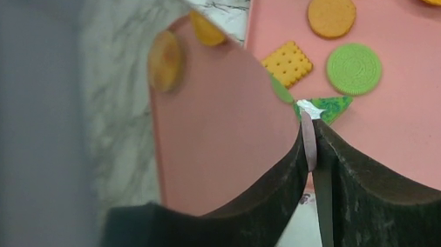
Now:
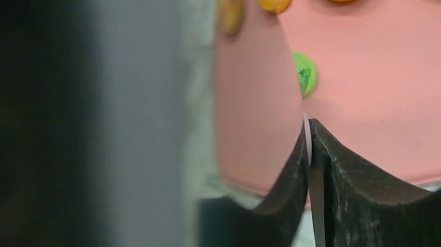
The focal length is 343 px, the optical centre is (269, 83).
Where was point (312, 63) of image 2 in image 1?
[378, 60]
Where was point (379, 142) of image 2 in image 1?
[421, 155]
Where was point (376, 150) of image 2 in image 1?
[416, 162]
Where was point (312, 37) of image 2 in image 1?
[387, 32]
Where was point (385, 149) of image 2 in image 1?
[424, 163]
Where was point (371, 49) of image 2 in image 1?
out of view
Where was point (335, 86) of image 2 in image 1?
[395, 89]
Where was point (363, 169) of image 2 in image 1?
on the gripper
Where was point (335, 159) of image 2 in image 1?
on the gripper
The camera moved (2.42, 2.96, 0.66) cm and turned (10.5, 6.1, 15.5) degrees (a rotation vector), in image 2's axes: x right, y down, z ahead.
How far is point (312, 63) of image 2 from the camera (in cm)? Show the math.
Same point in image 1: (378, 60)
Lens distortion: small
Corrected for the turn = (378, 60) rotated by (-10.5, -6.1, -15.5) degrees = (338, 99)
Parallax in y = 99 - 63 = 36 px
Pixels from centre = 99 - 83 = 16 px
Depth = (focal length · move down - pixels from centre · move ahead) / parallax = (343 · 2.96 - 16 · 0.66) / 36 = (1015.28 - 10.56) / 36 = 1004.72 / 36 = 27.9 cm
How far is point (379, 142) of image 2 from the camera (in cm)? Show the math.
Same point in image 1: (421, 155)
Lens distortion: small
Corrected for the turn = (421, 155) rotated by (-10.5, -6.1, -15.5) degrees = (407, 179)
Parallax in y = 179 - 142 = 37 px
Pixels from centre = 179 - 83 = 96 px
Depth = (focal length · move down - pixels from centre · move ahead) / parallax = (343 · 2.96 - 96 · 0.66) / 37 = (1015.28 - 63.36) / 37 = 951.92 / 37 = 25.7 cm
